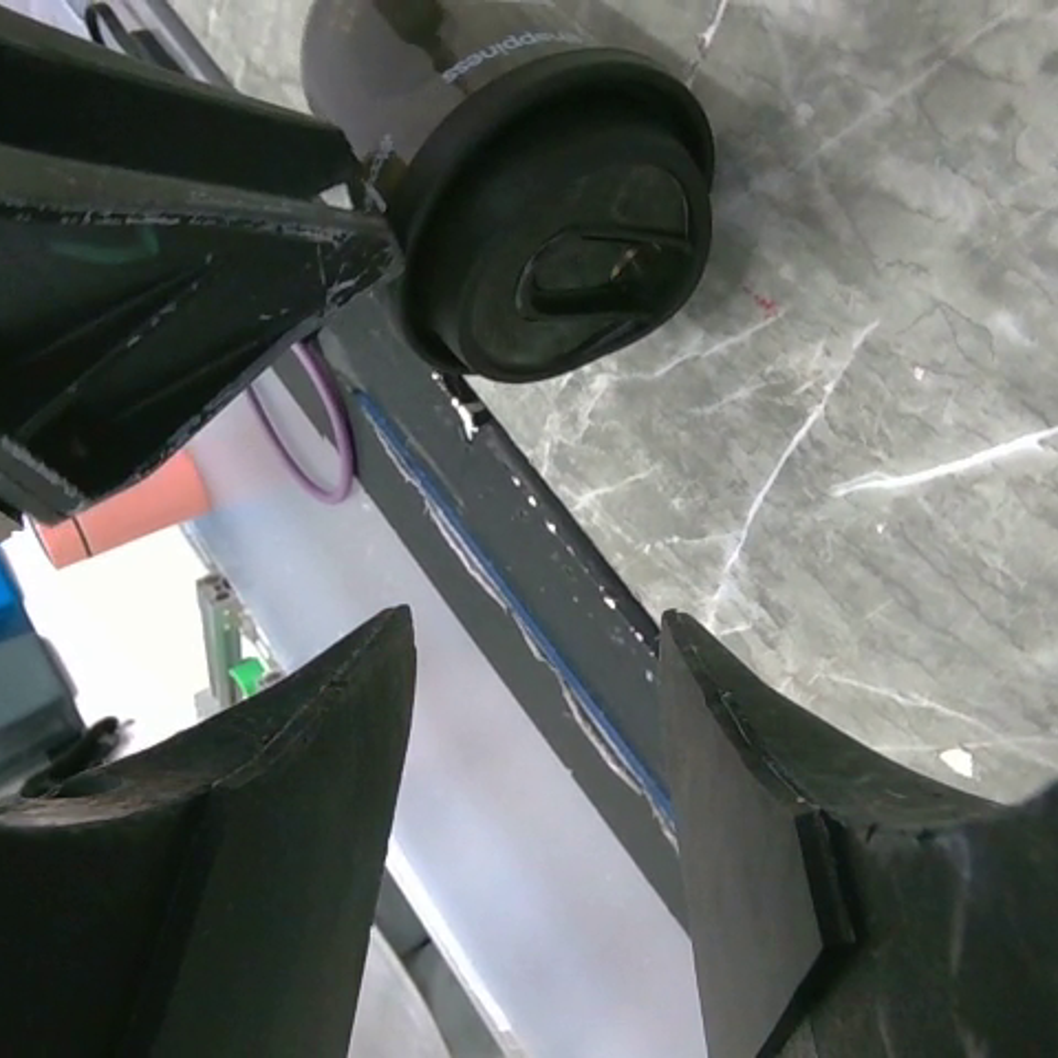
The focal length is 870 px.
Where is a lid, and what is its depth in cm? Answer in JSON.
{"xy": [563, 247], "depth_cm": 19.2}
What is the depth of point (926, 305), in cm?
19.3
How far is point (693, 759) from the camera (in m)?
0.11
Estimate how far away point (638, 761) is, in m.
0.37
